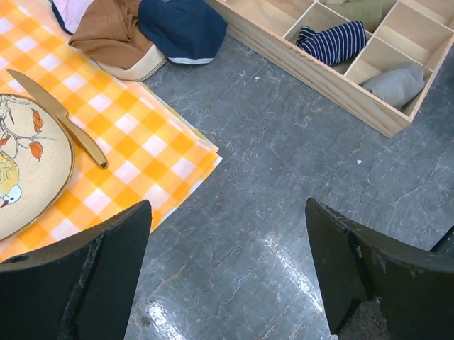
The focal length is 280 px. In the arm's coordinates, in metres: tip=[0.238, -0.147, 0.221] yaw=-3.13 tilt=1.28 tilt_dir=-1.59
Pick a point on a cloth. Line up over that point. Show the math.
Cloth: pixel (185, 28)
Where the gripper would land: (214, 252)
Error right in the picture ≈ -0.049 m
Error up in the picture ≈ 0.297 m
Picture right, in the arm's axes = (cos(yaw), sin(yaw)) = (cos(-3.13), sin(-3.13)) = (-1.000, -0.012)
Picture up, in the arm's axes = (-sin(yaw), cos(yaw)) = (0.012, -1.000)
Move = error right × picture right + error up × picture up = -0.049 × (-1.000, -0.012) + 0.297 × (0.012, -1.000) = (0.053, -0.296) m
Goal = tip + move = (0.238, -0.147) + (0.053, -0.296) = (0.291, -0.443) m
Distance to move = √(0.053² + (-0.296)²) = 0.301 m
Lined up already (within 0.02 m)? 0.301 ≥ 0.02, so no
